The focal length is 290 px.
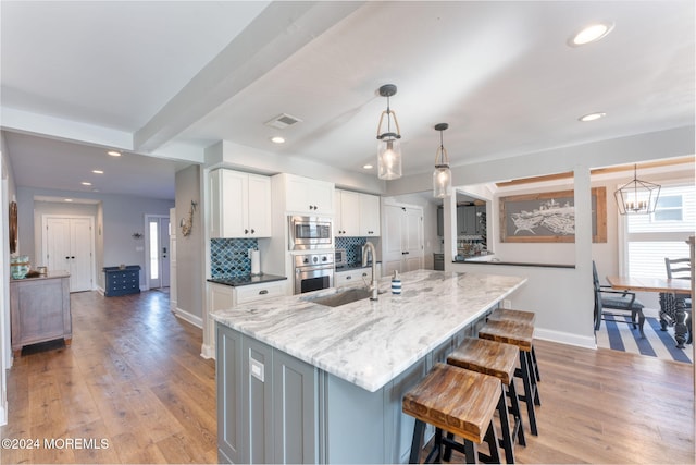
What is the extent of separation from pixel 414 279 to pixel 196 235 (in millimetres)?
3183

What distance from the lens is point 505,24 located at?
1.47 meters

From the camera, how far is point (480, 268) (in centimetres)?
421

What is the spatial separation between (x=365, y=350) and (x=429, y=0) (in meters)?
1.56

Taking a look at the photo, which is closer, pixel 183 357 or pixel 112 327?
pixel 183 357

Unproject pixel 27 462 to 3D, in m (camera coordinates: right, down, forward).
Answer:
(-1.96, 1.41, 1.79)

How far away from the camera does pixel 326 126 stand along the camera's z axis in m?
2.79

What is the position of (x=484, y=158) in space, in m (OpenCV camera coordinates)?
(1.86, -1.01, 3.98)

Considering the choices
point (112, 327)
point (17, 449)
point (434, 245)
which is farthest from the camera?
point (434, 245)

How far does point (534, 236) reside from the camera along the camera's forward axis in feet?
18.4

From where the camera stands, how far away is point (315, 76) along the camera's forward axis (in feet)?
6.27

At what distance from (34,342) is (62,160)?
247 centimetres

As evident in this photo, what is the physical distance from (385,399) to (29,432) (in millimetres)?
2544

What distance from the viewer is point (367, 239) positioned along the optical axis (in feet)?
18.0

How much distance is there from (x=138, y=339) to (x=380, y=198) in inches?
167

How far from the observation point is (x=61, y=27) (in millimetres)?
1498

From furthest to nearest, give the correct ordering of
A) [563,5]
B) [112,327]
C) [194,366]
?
1. [112,327]
2. [194,366]
3. [563,5]

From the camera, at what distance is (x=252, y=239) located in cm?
400

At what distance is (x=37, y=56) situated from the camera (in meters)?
1.72

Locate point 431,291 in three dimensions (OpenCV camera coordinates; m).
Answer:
(0.69, 0.49, 2.42)

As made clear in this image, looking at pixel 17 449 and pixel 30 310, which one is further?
pixel 30 310

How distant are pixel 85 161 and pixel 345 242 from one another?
4.06 m
